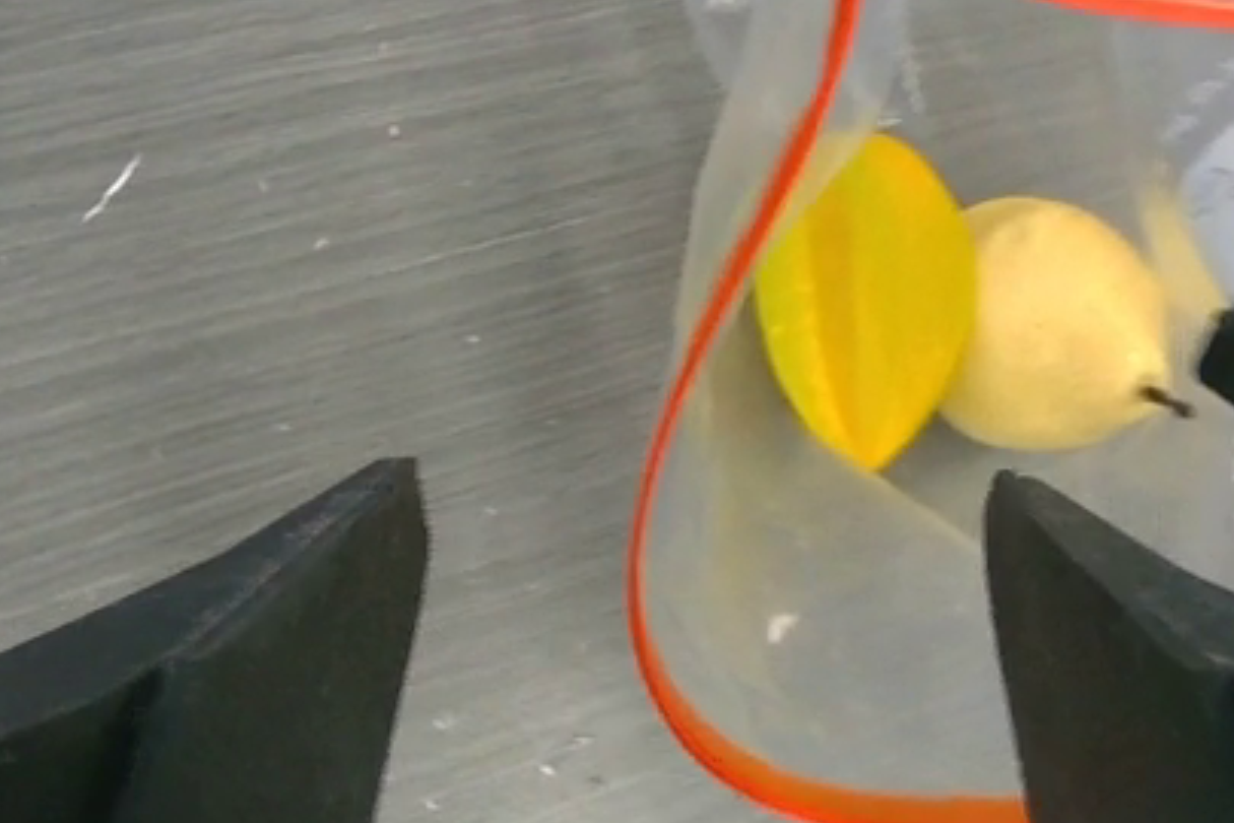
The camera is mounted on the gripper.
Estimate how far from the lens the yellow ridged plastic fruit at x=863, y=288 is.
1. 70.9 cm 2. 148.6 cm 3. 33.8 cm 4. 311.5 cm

3

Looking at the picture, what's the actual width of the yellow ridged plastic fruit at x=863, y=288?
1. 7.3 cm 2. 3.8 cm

1

